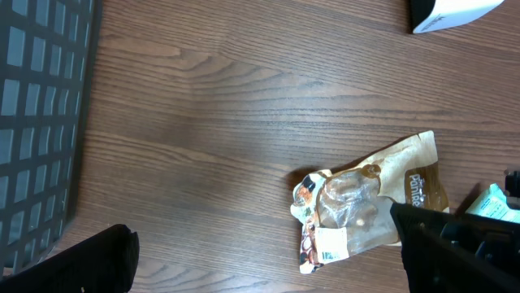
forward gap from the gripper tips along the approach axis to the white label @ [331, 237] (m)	0.178
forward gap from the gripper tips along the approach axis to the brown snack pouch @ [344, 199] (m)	0.197
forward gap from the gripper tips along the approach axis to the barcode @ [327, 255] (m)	0.170
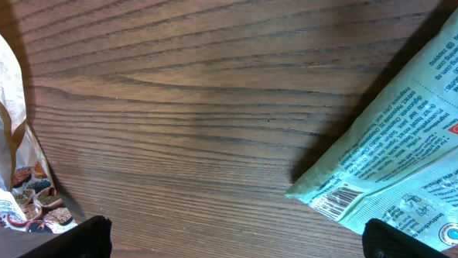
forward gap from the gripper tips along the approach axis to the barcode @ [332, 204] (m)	0.037
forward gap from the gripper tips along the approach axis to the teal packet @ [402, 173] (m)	0.027
